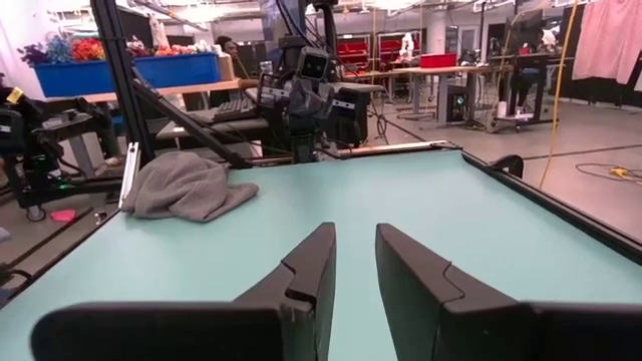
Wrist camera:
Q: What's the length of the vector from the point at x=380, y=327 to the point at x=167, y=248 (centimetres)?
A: 33.5
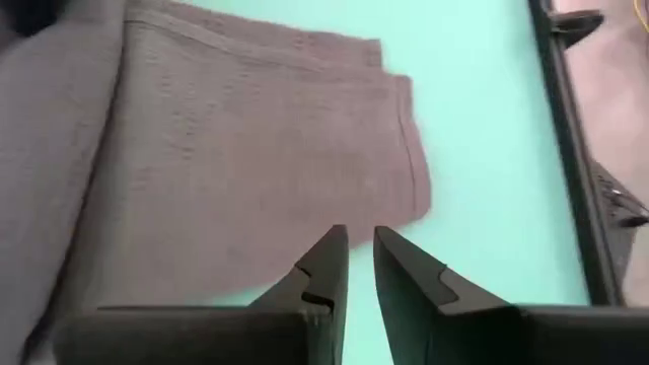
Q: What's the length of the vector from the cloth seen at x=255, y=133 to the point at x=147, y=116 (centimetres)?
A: 6.5
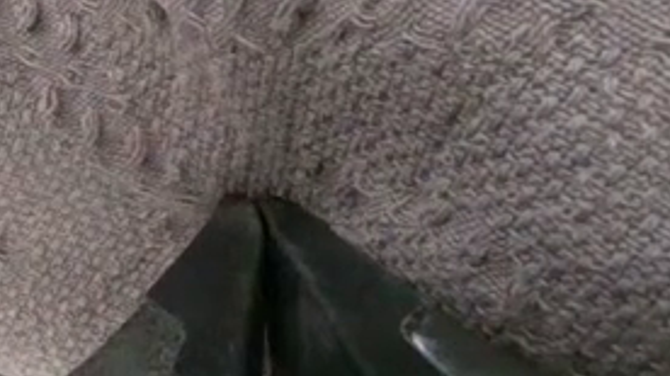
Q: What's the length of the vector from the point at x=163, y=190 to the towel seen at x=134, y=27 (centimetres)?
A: 2.4
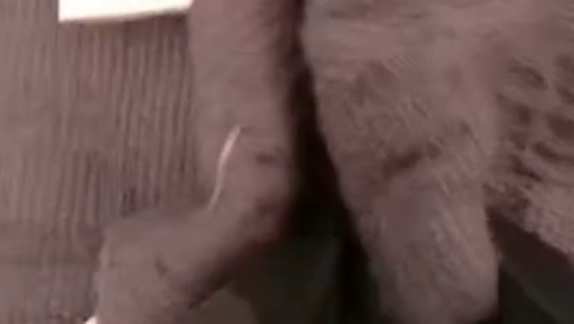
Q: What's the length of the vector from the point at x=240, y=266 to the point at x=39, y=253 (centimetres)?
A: 3.8
